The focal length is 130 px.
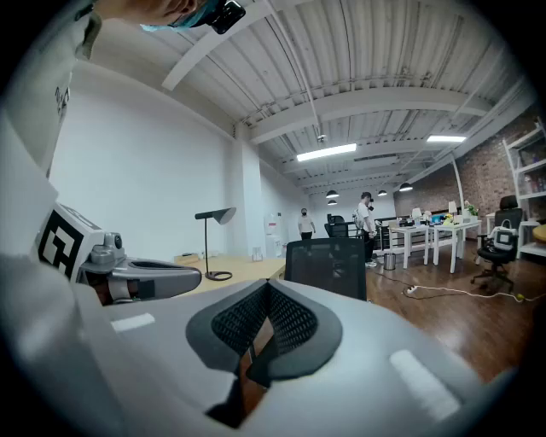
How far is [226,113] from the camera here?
184.8cm

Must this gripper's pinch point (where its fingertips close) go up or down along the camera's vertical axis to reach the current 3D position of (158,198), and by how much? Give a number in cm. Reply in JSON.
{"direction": "up", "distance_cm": 24.9}

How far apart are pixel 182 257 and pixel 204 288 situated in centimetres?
70.4

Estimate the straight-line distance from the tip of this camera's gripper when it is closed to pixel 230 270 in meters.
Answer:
1.038

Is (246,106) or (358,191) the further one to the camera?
(358,191)

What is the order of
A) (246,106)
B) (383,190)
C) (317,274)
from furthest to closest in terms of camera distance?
(383,190), (246,106), (317,274)

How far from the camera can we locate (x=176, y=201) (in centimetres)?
124.6

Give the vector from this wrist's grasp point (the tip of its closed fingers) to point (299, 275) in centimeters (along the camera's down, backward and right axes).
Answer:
(30.7, -64.5, 19.1)

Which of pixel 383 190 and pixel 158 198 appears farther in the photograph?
pixel 383 190

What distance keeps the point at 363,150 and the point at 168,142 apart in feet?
15.081

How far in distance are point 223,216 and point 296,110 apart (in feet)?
7.063

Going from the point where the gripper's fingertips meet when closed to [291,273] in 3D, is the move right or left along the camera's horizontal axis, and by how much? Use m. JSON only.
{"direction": "right", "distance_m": 0.142}

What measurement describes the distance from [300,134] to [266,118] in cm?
101.6

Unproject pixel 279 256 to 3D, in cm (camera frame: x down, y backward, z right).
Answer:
(85.4, -274.5, 19.8)

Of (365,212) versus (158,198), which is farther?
(365,212)

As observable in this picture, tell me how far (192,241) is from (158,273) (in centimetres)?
152.7

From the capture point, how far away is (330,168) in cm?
439.1

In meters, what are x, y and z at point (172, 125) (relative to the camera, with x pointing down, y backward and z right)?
(-1.121, -1.142, -1.190)

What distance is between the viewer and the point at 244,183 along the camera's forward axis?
1.984 metres

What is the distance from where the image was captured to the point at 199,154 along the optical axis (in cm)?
153.3

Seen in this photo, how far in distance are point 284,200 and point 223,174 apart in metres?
2.599

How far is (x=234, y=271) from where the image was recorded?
970 millimetres

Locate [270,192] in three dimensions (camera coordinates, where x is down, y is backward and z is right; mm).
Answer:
(-681, -3425, 13)

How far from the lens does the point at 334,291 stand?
61.4cm

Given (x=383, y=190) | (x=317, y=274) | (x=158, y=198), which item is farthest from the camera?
(x=383, y=190)

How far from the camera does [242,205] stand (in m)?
1.949

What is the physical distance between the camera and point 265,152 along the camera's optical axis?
127.16 inches
